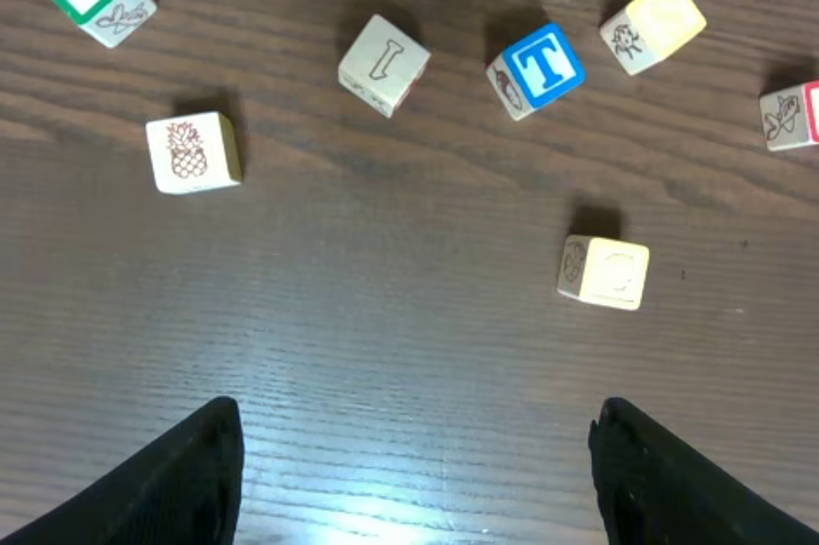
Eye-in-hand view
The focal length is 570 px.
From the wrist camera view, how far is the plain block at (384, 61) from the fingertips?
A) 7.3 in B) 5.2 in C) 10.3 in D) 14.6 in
A
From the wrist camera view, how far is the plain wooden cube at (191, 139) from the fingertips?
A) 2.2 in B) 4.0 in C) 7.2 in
C
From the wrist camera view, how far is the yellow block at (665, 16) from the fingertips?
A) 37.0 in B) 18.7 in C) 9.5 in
C
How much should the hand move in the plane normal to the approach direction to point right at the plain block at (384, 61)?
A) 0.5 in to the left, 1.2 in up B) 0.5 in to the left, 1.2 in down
A
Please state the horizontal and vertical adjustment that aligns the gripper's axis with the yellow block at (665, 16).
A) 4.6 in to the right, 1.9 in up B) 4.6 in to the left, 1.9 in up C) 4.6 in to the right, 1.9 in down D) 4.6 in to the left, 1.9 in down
A
